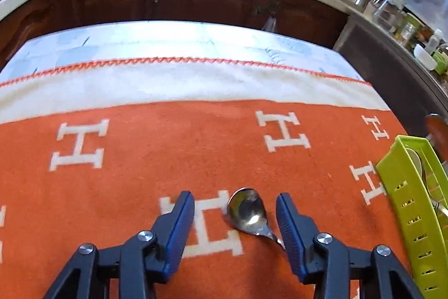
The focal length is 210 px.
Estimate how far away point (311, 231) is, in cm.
8.2
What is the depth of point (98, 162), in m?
0.12
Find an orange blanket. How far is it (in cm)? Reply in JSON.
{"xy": [132, 187], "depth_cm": 12.1}
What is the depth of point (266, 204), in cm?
13.8
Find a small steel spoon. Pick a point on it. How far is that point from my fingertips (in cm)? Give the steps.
Where the fingertips would meet: at (231, 200), depth ≈ 13.1 cm
Small steel spoon: at (246, 214), depth ≈ 12.4 cm
Ahead = object depth - fingertip depth = 12.4 - 13.1 = -0.7 cm
Right of the fingertips ≈ 0.9 cm
Down from the fingertips ≈ 0.8 cm
Straight-line distance = sqrt(ahead^2 + right^2 + down^2) = sqrt((-0.7)^2 + 0.9^2 + 0.8^2) = 1.4 cm
